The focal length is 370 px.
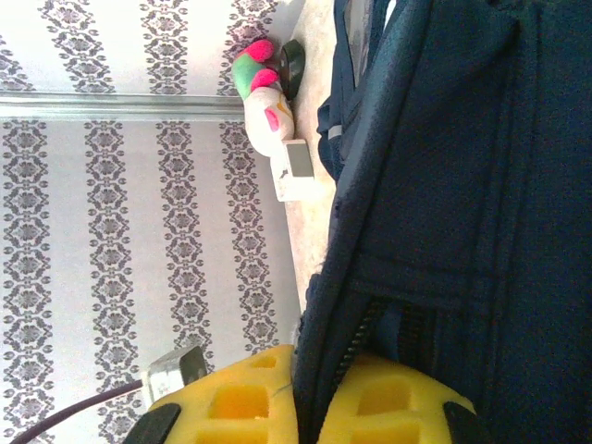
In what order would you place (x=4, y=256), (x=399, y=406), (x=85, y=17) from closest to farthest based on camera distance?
(x=399, y=406) → (x=85, y=17) → (x=4, y=256)

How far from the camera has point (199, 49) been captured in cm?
63.6

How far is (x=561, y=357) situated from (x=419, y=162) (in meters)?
0.05

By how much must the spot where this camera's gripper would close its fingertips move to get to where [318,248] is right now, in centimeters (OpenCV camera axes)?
(3.5, 0.1, 49.4)

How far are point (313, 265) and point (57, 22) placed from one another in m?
0.54

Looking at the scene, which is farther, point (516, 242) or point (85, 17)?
point (85, 17)

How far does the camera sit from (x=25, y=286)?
631mm

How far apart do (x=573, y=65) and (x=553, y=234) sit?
0.04m

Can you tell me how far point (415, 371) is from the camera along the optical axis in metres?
0.07

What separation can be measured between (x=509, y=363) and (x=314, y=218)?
0.52 meters

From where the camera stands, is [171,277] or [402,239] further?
[171,277]

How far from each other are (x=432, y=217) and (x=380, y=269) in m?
0.01

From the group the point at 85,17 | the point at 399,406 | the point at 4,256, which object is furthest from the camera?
the point at 4,256

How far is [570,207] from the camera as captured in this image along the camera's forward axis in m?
0.08

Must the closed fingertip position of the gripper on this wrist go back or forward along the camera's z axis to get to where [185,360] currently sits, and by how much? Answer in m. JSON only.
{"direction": "forward", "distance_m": 0.154}

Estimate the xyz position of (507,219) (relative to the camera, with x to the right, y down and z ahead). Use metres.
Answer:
(0.044, -0.001, 0.076)

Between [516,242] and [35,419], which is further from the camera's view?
[35,419]

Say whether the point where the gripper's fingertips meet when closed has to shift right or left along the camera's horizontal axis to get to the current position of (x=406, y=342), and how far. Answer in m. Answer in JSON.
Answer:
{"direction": "right", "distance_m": 0.023}

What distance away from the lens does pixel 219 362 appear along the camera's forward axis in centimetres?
70.1

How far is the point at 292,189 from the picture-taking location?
1.932ft

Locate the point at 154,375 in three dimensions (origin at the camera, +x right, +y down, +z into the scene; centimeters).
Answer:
(-9.4, 9.9, 23.9)

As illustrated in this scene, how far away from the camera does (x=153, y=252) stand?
70.8 cm

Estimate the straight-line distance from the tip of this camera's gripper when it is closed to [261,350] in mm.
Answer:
673

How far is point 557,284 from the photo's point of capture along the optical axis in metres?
0.08

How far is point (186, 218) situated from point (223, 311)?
20.2 centimetres

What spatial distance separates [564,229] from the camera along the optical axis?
0.08 meters

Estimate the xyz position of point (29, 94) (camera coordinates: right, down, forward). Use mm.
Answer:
(-500, -246, 674)
